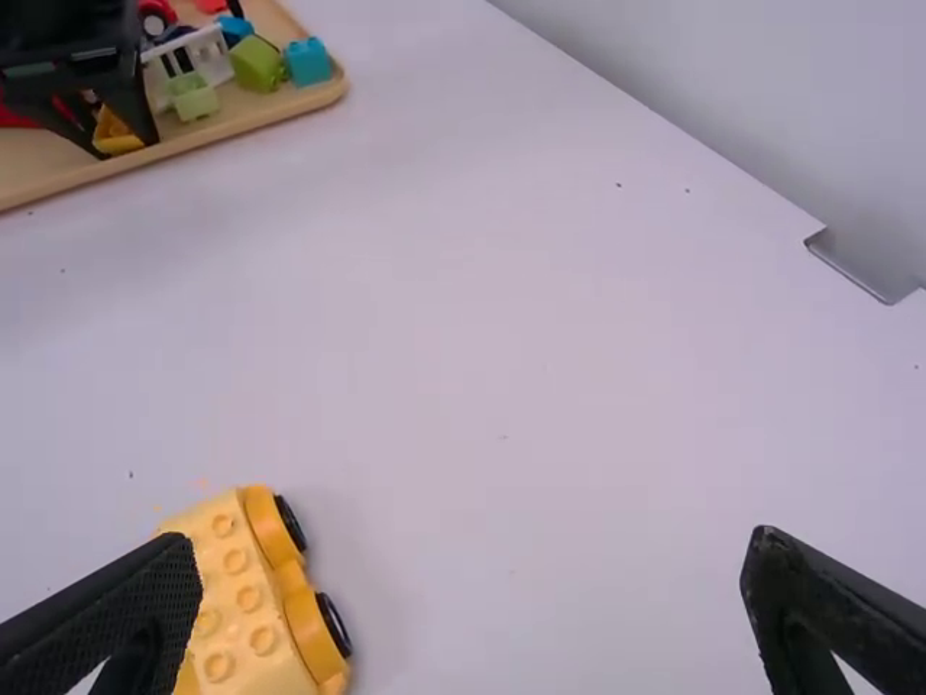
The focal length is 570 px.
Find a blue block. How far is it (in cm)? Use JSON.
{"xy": [306, 60], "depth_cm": 46.9}
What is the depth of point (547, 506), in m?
0.264
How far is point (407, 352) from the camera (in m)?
0.318
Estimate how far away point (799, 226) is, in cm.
38.0
